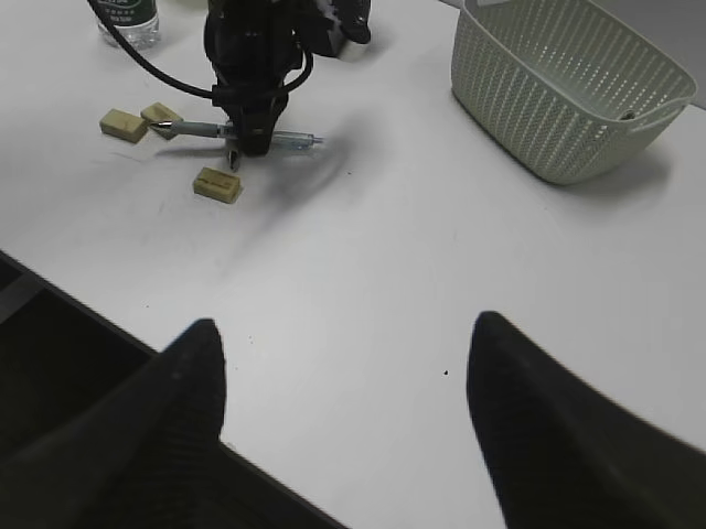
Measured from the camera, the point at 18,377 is 106.1 centimetres away.
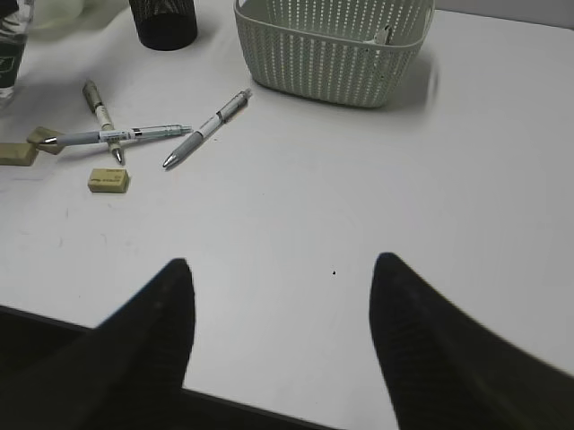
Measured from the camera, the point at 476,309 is 35.7 centimetres away.
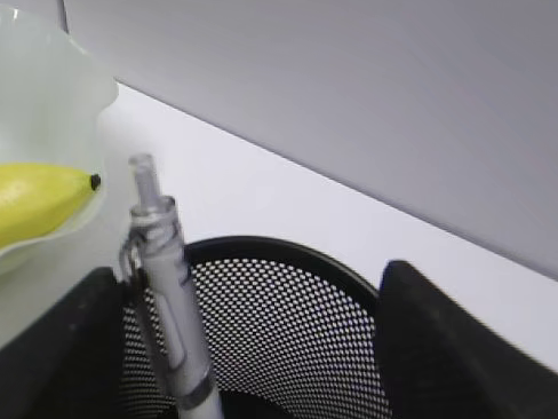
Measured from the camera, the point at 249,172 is 29.8 centimetres away.
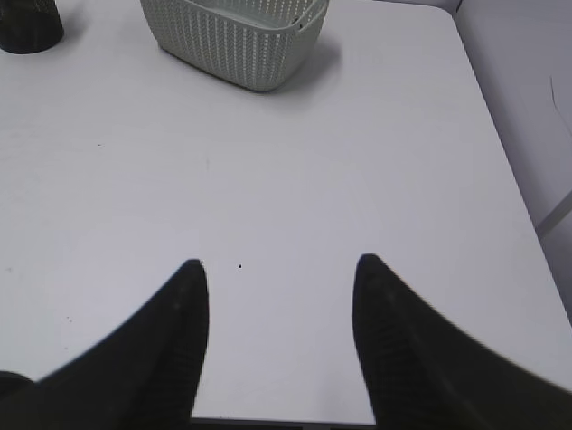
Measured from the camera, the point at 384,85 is 54.1 centimetres away.
